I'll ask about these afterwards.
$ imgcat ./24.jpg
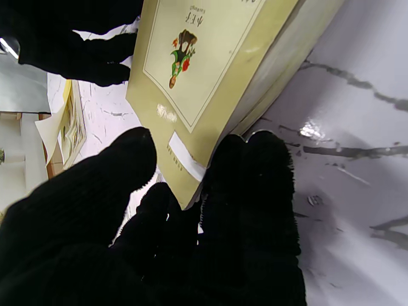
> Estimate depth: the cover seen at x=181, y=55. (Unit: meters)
0.141
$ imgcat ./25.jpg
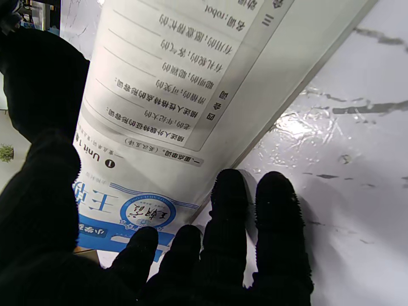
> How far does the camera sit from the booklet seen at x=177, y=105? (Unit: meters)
0.110
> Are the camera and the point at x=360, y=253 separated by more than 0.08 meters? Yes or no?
yes
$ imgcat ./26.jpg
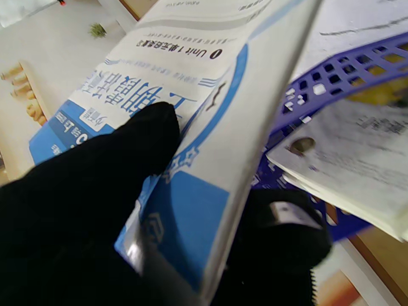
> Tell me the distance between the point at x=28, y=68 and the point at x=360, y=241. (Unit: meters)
1.231
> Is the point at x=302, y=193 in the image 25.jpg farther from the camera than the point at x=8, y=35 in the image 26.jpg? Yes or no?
no
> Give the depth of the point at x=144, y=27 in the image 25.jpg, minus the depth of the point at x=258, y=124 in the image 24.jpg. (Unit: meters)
-0.026
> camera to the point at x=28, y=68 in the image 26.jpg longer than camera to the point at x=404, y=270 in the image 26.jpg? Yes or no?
yes
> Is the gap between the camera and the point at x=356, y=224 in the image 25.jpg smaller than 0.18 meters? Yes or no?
yes
